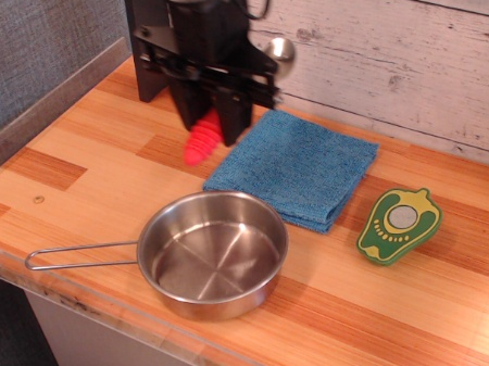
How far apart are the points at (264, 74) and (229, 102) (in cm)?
3.3
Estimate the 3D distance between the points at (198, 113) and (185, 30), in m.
0.075
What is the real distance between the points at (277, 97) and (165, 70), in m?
0.076
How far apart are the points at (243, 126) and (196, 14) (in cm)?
9.6
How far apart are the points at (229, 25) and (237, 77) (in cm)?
3.2
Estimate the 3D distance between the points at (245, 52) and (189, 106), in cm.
6.2
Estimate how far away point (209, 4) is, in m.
0.379
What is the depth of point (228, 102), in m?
0.415
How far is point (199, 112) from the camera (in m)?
0.460
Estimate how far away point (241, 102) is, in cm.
42.4
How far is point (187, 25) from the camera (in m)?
0.391
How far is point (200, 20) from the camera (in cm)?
38.2
